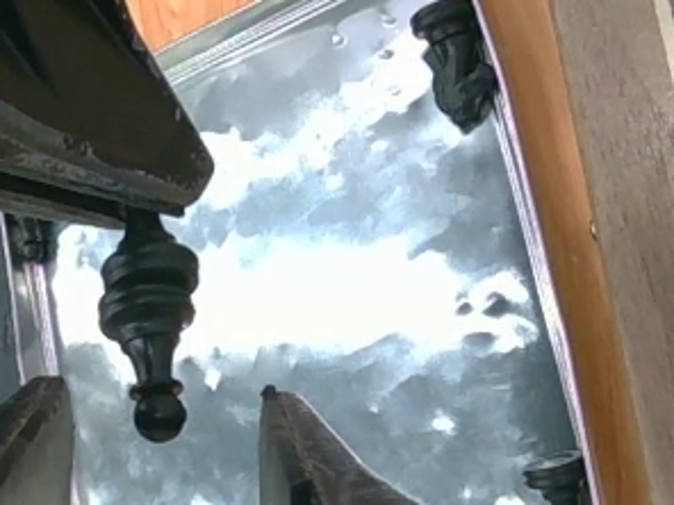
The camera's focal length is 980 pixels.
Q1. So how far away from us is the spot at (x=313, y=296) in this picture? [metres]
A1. 0.290 m.

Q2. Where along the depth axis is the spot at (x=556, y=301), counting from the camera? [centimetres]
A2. 25.2 cm.

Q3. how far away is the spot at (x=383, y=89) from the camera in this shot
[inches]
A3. 11.3 in.

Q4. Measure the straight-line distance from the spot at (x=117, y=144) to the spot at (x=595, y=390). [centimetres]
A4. 14.8 cm.

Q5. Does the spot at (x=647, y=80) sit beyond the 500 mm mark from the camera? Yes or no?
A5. No.

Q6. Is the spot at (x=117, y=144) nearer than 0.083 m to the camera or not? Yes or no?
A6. No.

